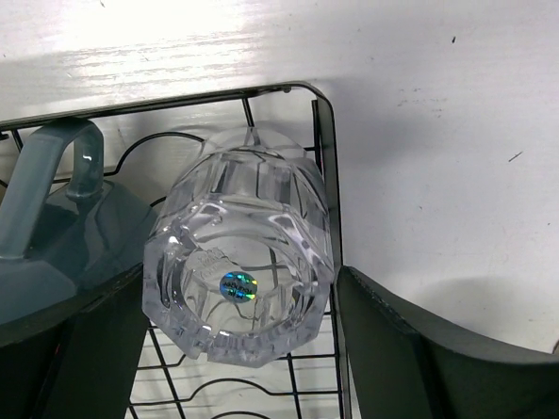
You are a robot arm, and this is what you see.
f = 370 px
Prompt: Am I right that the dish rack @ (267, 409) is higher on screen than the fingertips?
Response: no

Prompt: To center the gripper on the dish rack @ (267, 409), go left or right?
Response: right

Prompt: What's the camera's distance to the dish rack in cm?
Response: 31.0

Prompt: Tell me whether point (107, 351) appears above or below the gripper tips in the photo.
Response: below

